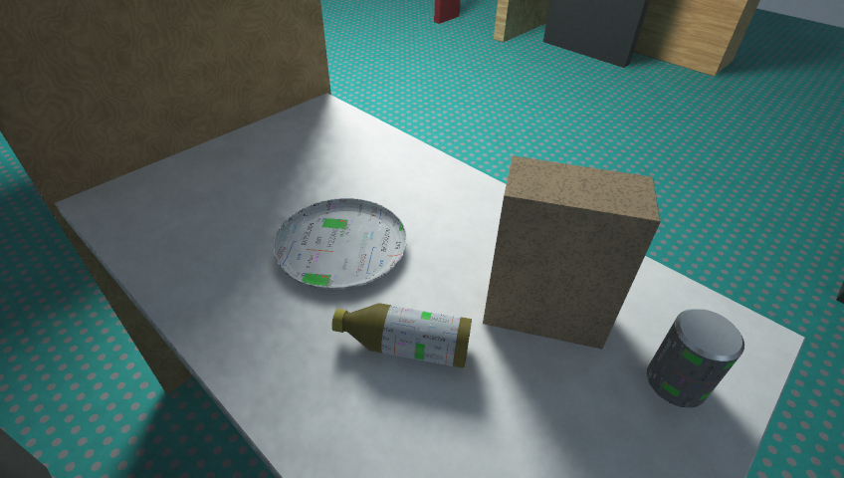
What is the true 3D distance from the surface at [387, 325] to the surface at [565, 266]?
Around 232 mm
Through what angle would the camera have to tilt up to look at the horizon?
Around 42°
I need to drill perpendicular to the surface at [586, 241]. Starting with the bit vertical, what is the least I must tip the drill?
Around 90°
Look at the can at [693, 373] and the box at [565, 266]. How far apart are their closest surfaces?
Around 59 mm
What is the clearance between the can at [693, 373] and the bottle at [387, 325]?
Around 234 mm
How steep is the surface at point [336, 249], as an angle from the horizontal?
Around 0°
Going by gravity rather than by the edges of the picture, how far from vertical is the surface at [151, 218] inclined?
Around 90°
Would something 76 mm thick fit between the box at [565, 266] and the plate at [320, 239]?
Yes
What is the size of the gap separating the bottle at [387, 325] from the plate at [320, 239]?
Around 59 mm
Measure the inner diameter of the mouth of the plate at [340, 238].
Around 212 mm
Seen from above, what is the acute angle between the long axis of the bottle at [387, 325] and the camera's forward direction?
Around 80°
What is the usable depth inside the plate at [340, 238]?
Around 14 mm
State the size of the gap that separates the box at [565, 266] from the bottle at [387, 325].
Around 32 mm
